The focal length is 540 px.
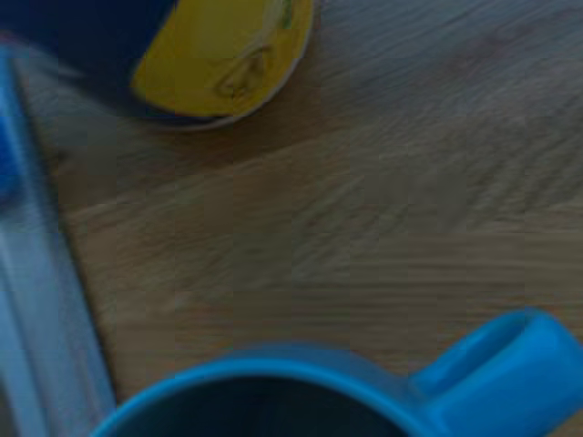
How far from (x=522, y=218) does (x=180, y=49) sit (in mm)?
140

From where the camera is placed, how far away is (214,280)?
216 millimetres

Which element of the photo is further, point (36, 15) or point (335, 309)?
point (335, 309)

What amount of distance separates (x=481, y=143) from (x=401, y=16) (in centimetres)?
5.7

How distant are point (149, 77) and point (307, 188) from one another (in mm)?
84

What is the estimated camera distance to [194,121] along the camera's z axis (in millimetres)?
193

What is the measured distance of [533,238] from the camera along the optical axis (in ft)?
0.679

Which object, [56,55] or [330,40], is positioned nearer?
[56,55]

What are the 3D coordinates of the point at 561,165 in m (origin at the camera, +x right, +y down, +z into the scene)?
(0.098, -0.021, 0.206)

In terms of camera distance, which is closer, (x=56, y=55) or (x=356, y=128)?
(x=56, y=55)

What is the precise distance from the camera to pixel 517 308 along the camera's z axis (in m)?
0.207

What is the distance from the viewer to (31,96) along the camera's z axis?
222 millimetres

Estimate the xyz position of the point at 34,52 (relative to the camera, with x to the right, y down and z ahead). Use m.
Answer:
(-0.060, -0.039, 0.125)

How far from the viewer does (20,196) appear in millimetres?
219

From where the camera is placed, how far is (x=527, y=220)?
20.7 cm

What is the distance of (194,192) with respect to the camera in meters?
0.217

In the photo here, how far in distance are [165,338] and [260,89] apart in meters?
0.104

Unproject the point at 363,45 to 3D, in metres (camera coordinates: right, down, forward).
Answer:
(0.025, -0.068, 0.212)

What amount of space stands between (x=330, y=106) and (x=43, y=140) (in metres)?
0.116

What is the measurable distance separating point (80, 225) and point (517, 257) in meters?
0.171

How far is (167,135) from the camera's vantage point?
217 millimetres
